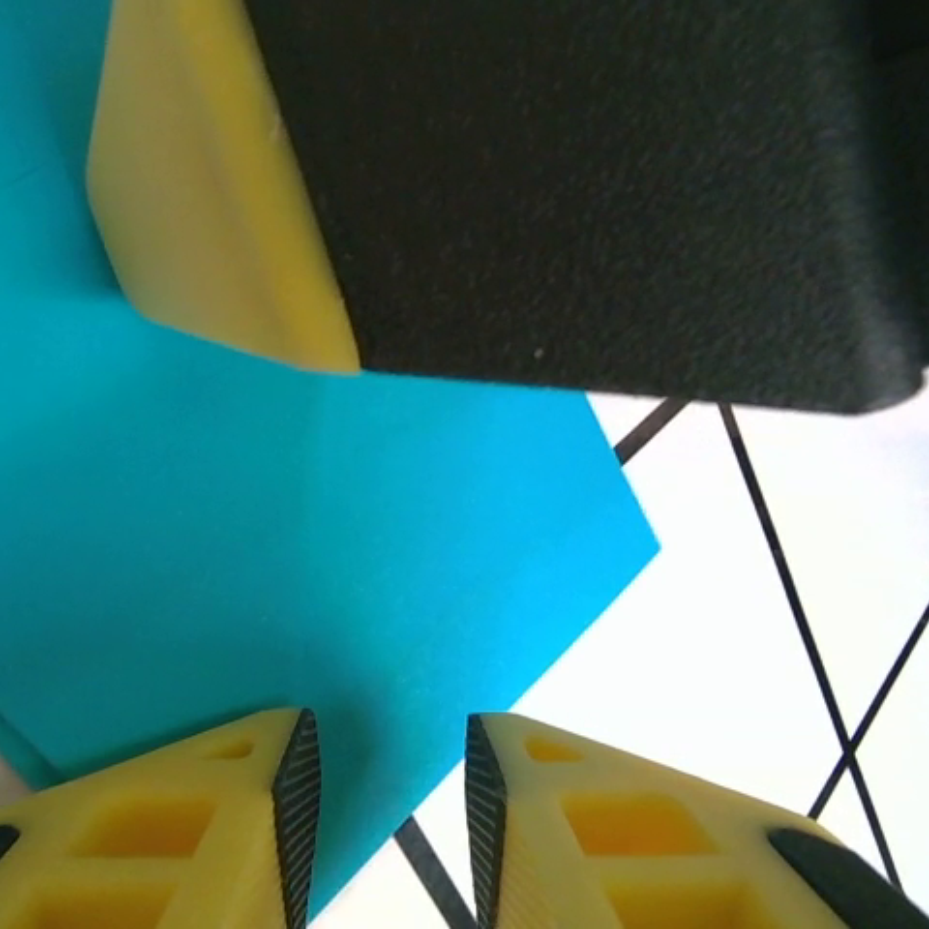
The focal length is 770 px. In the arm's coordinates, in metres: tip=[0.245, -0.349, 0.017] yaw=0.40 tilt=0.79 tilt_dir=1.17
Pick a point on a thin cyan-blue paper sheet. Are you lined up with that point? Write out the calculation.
Thin cyan-blue paper sheet: pixel (136, 533)
Spot straight below the gripper: (350, 730)
Gap right in the picture ≈ -0.029 m
Gap up in the picture ≈ 0.026 m
Picture right, in the arm's axes = (cos(yaw), sin(yaw)) = (cos(0.40), sin(0.40)) = (0.921, 0.389)
Picture up, in the arm's axes = (-sin(yaw), cos(yaw)) = (-0.389, 0.921)
Move = gap right * picture right + gap up * picture up = -0.029 * (0.921, 0.389) + 0.026 * (-0.389, 0.921) = (-0.037, 0.013) m
Target = tip + move = (0.245, -0.349) + (-0.037, 0.013) = (0.208, -0.336) m
Length of the move = sqrt((-0.037)^2 + 0.013^2) = 0.039 m
Lined up (within 0.02 m)? 0.039 >= 0.02, so no
